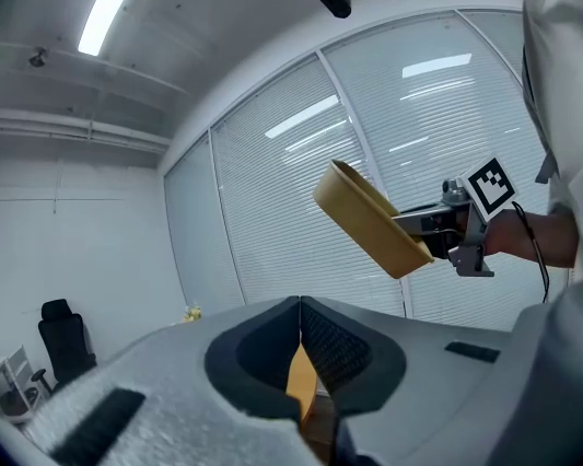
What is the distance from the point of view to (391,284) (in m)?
0.758

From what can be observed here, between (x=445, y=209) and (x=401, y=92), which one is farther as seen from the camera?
(x=401, y=92)

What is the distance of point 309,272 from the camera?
97.3cm

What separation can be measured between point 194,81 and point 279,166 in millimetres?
1912

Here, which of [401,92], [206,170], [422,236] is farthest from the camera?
[206,170]

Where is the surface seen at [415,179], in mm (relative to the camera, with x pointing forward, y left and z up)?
(643, -588, 243)

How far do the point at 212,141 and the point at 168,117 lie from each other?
142.5 cm

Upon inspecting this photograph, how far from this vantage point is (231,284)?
1.327 metres

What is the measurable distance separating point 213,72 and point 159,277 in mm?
2429

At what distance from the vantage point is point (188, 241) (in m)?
1.600

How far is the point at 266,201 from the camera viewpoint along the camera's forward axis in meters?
1.067

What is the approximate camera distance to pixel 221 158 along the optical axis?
1243mm

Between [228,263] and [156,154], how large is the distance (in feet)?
6.984

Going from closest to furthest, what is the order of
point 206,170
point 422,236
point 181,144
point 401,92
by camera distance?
1. point 422,236
2. point 401,92
3. point 206,170
4. point 181,144

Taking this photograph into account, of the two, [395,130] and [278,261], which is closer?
[395,130]

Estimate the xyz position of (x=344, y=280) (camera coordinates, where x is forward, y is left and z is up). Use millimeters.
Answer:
(875, -286, -266)

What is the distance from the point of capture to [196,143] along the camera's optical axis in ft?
4.592

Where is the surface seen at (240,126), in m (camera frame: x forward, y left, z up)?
(1.120, 0.415, 0.834)

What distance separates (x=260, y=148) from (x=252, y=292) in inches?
41.69

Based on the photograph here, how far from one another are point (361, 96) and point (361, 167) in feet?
1.385

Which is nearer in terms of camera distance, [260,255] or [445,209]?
[445,209]

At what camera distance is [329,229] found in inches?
34.82

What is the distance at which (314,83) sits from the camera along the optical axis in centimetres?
80.2
